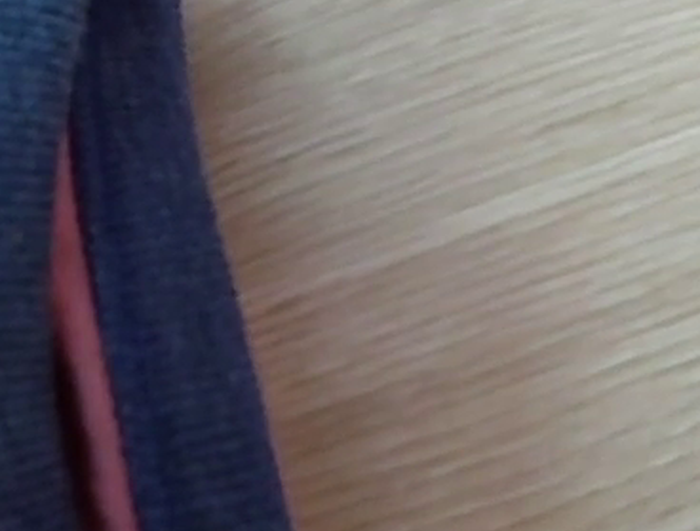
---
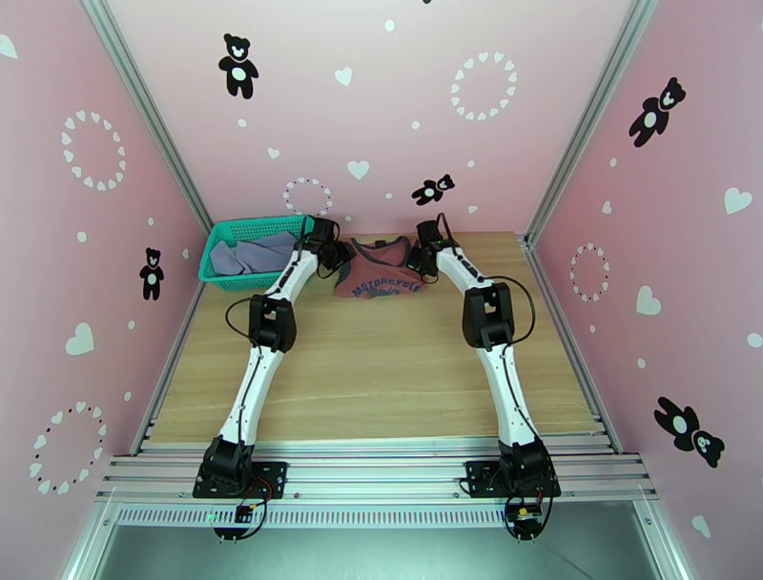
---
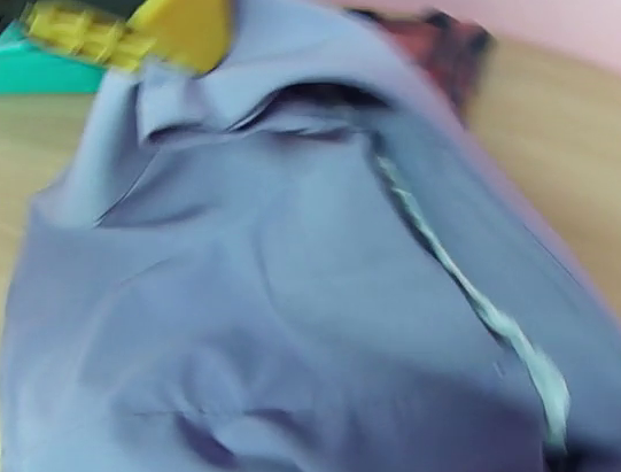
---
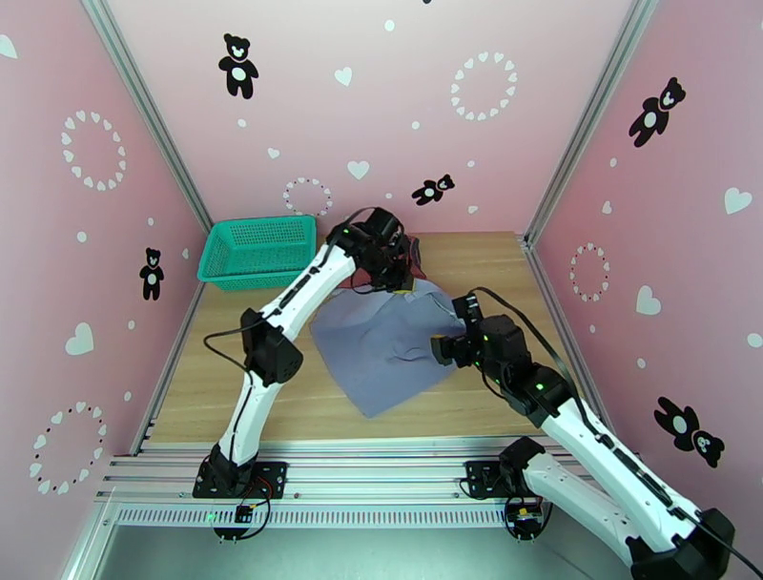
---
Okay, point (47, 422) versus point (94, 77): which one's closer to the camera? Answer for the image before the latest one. point (47, 422)
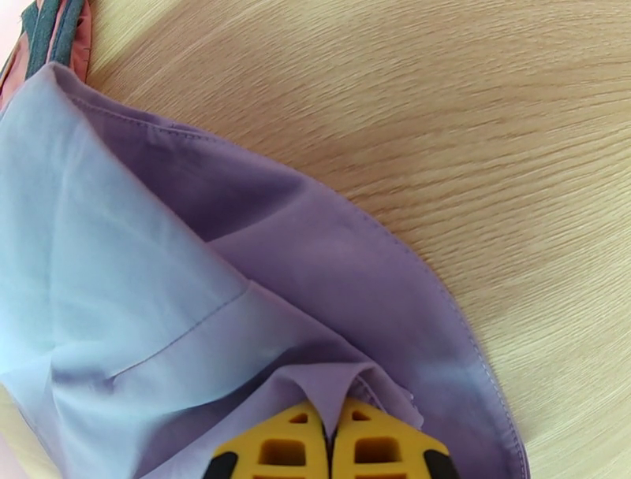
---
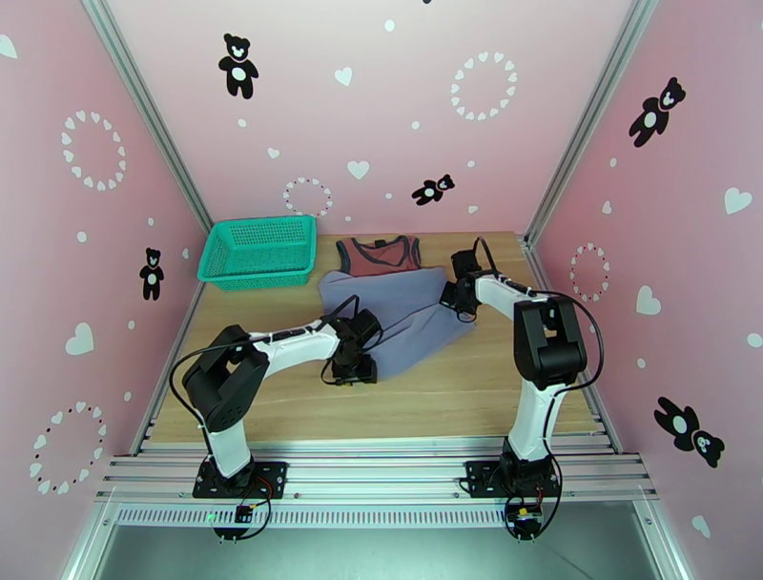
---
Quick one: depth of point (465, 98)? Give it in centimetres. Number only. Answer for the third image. 39.1
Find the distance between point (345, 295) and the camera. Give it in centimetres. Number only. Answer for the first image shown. 9.2
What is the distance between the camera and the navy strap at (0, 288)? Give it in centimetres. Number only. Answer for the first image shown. 6.5
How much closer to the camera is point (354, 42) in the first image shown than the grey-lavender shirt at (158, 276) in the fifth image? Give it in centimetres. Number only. 2.3
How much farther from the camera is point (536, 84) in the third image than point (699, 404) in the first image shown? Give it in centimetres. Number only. 35.9
